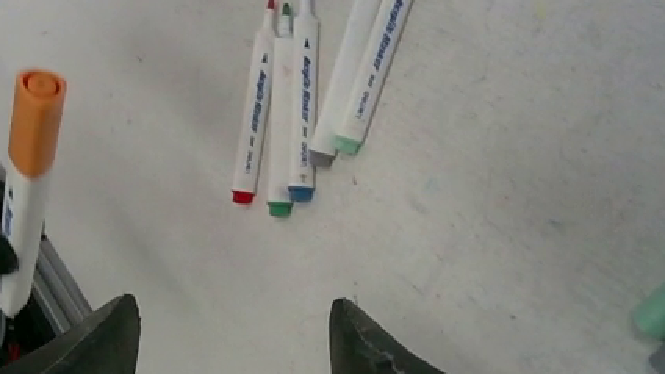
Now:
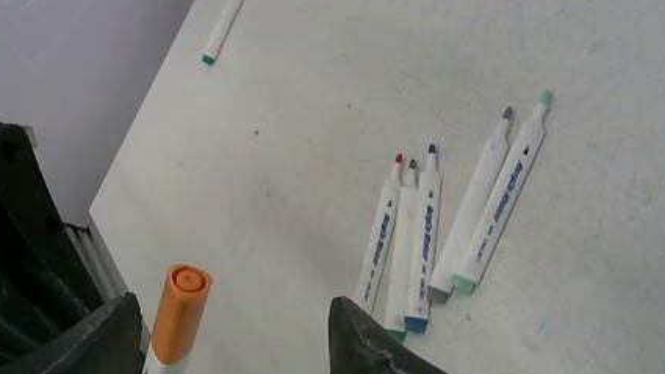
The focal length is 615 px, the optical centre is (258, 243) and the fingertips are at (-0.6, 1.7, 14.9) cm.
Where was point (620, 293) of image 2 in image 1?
[507, 140]
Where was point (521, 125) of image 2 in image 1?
out of view
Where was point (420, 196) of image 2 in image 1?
[295, 46]
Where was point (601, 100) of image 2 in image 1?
out of view
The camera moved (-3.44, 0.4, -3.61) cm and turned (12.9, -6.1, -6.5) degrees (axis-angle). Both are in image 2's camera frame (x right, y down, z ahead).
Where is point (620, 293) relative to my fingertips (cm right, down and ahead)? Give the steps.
Match in image 1: (507, 140)
Lens distortion: small, but the parallax is too slight for a reliable depth
Depth by eye ≈ 26.7 cm
Right of the camera ≈ 15.9 cm
Down from the camera ≈ 2.2 cm
From the fingertips = (right, down, depth) - fingertips = (15.9, 2.2, 26.7) - (-0.6, 1.7, 14.9) = (16.5, 0.5, 11.8) cm
Between the fingers? no
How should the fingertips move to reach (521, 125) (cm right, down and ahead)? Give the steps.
Match in image 1: out of view, so can't triangulate
Depth by eye ≈ 31.6 cm
Right of the camera = (x - centre x) · depth / focal length = (521 - 258) · 31.6 / 615 = 13.5 cm
Down from the camera = (y - centre y) · depth / focal length = (125 - 243) · 31.6 / 615 = -6.1 cm
From the fingertips = (right, down, depth) - fingertips = (13.5, -6.1, 31.6) - (-0.6, 1.7, 14.9) = (14.1, -7.8, 16.7) cm
Between the fingers? no
